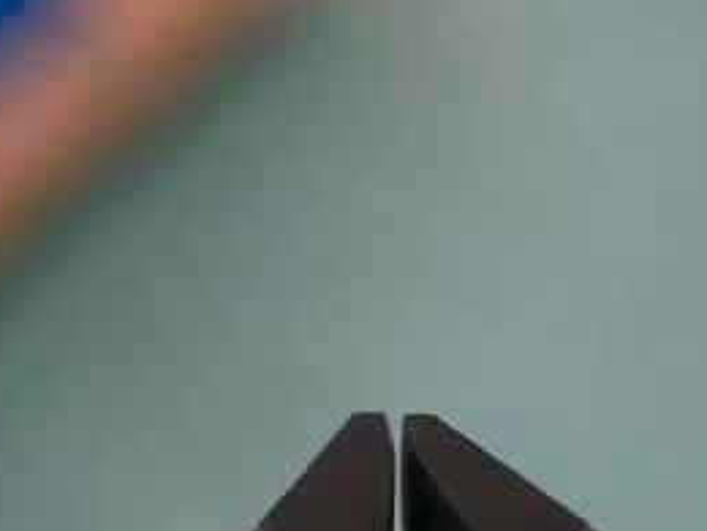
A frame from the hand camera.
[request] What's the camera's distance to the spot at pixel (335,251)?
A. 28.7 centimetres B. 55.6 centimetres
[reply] A
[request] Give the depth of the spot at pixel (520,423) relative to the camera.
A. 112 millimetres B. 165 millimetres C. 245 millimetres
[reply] C
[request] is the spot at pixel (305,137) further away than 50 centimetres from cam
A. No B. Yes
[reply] A
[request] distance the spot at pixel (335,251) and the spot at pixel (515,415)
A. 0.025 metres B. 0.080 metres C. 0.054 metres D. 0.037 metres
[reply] B
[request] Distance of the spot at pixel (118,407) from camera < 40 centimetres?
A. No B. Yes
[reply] B
